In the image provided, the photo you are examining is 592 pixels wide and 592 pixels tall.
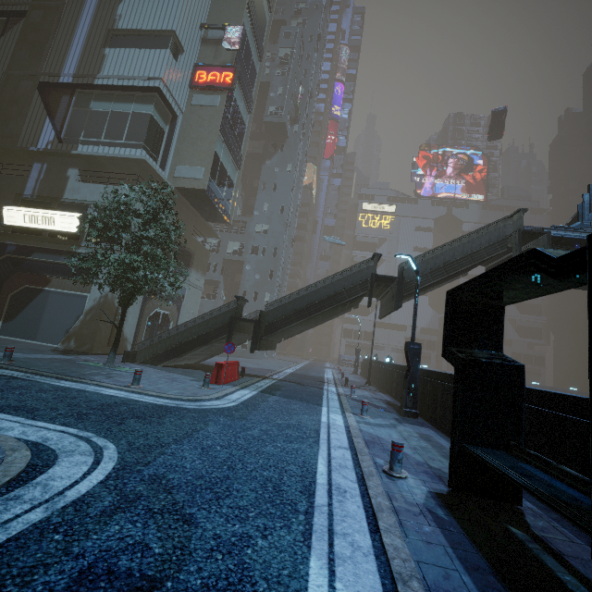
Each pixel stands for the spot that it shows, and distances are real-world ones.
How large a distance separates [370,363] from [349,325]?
2215 inches

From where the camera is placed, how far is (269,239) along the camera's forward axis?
38.4 metres

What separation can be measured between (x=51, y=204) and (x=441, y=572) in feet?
81.8

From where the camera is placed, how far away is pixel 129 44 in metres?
20.6

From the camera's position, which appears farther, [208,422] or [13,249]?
[13,249]

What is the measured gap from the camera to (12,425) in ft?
17.1

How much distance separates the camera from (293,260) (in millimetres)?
66188

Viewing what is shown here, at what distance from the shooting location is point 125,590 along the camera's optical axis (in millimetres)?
2371

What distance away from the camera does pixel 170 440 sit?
5.66 m

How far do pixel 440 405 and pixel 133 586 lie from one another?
1048cm

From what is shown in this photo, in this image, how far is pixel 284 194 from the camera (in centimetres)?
3941

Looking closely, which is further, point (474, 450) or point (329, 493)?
point (474, 450)

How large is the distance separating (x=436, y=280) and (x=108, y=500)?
48.8 ft

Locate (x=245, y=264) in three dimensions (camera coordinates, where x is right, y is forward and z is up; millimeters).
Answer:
(-6498, 38156, 4114)

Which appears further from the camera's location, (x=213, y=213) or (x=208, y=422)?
(x=213, y=213)

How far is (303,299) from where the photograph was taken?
50.3ft

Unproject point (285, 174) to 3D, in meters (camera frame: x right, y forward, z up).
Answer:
(-1.44, 39.94, 16.41)

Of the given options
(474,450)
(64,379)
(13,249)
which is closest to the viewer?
(474,450)

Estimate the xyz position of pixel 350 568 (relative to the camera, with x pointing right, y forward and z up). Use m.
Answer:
(0.55, 3.00, -2.76)

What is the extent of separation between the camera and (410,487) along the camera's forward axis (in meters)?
5.22

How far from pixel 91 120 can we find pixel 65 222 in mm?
8102

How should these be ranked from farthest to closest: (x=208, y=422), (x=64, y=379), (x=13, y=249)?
(x=13, y=249), (x=64, y=379), (x=208, y=422)

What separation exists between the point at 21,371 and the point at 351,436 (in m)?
10.7
